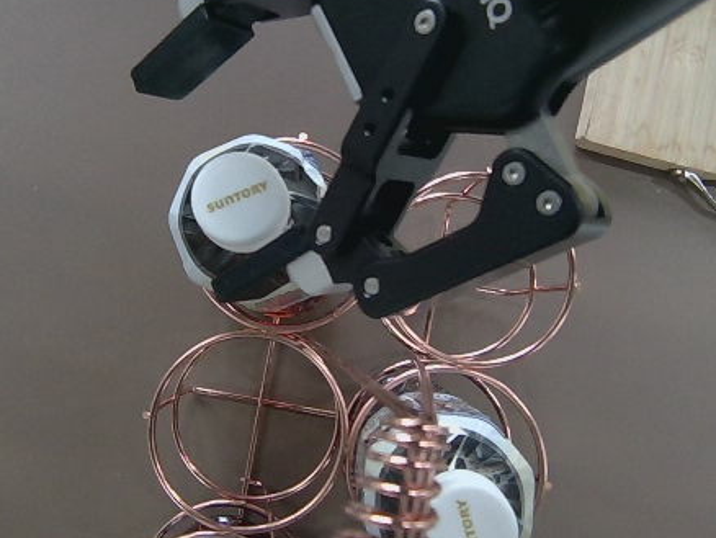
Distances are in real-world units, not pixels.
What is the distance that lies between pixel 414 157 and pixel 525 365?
29.7 cm

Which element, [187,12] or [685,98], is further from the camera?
[685,98]

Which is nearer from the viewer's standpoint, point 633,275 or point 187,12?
point 187,12

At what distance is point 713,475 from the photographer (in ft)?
1.540

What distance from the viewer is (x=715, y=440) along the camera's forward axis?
47.2 centimetres

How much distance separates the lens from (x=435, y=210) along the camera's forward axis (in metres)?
0.466

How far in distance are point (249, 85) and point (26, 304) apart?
0.187 meters

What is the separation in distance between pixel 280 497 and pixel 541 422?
16.0 cm

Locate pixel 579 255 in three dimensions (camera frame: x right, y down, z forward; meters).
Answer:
(0.134, -0.008, 0.473)

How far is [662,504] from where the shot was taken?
1.523ft

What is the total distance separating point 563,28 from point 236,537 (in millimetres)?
344

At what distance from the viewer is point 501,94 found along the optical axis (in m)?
0.169

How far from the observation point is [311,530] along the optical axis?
0.440 meters

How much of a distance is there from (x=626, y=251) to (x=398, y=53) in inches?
13.44

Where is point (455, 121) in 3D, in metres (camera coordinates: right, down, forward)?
(0.023, -0.034, 0.179)

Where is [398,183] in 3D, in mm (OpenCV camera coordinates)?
(10, -22, 196)

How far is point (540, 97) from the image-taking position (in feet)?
0.551

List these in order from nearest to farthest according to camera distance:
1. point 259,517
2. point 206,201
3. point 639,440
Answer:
point 206,201 < point 259,517 < point 639,440

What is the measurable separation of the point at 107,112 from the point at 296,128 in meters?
0.116

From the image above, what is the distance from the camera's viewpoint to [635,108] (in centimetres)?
48.0

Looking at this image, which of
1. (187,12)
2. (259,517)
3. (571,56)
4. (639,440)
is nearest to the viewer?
(571,56)

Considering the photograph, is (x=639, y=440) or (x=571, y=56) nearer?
(x=571, y=56)

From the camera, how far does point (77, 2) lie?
454 mm
